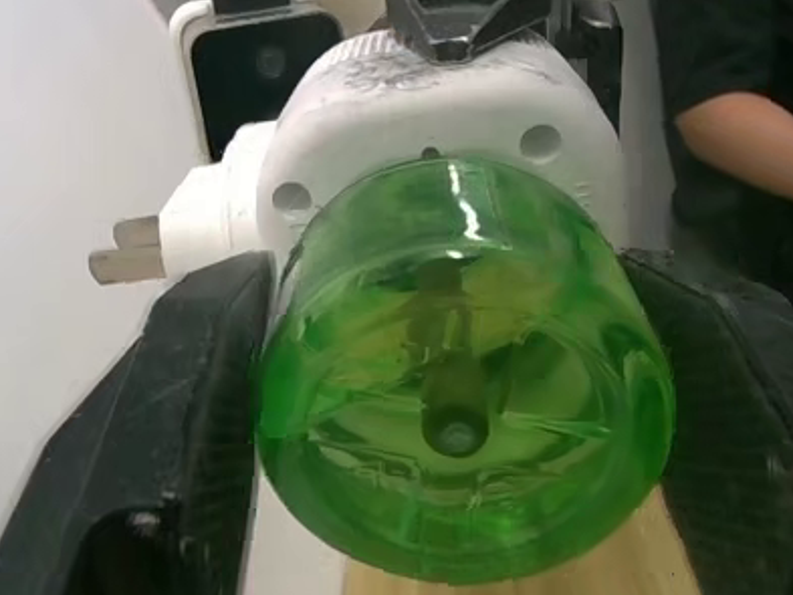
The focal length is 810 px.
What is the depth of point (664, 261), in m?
0.089
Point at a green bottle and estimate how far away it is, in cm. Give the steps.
Pixel: (467, 414)
Edge pixels: (267, 469), (630, 287)
Apparent size = sqrt((630 - 267)**2 + (469 - 287)**2) = 406 px
True size ~ 4.1 cm
Distance = focal length * true size / apparent size = 810 * 4.1 / 406 = 8.2 cm
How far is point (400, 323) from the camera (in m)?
0.077
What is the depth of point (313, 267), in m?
0.085
